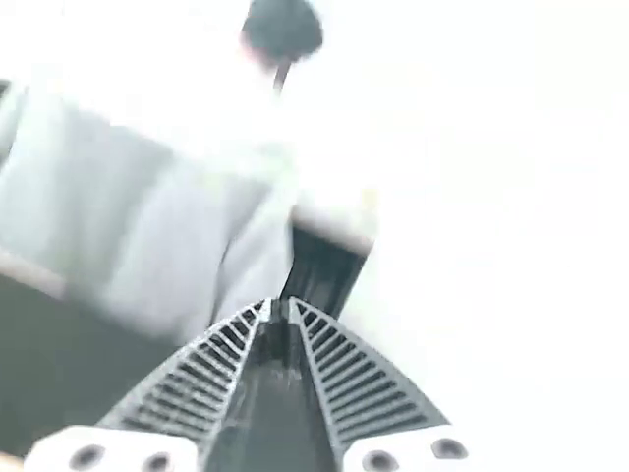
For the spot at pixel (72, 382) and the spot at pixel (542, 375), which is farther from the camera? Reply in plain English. The spot at pixel (542, 375).
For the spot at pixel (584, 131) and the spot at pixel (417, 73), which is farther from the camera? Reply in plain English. The spot at pixel (417, 73).
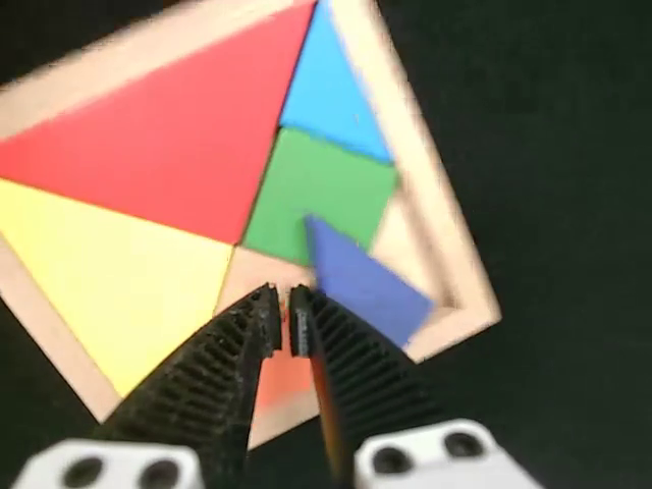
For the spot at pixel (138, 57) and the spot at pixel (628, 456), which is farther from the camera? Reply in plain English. The spot at pixel (628, 456).
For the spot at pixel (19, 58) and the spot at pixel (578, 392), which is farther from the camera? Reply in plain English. The spot at pixel (578, 392).
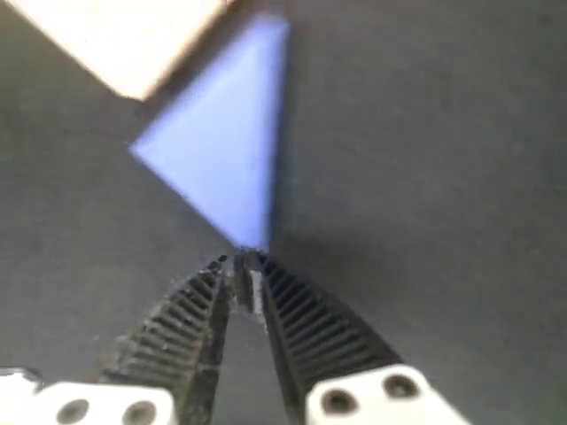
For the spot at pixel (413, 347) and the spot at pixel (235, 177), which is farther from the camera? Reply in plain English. The spot at pixel (413, 347).
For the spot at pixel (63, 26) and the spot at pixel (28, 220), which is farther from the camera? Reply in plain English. The spot at pixel (28, 220).
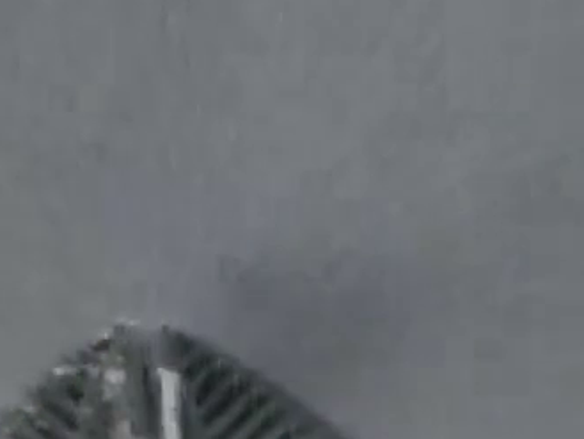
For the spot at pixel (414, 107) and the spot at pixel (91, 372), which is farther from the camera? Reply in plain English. The spot at pixel (414, 107).
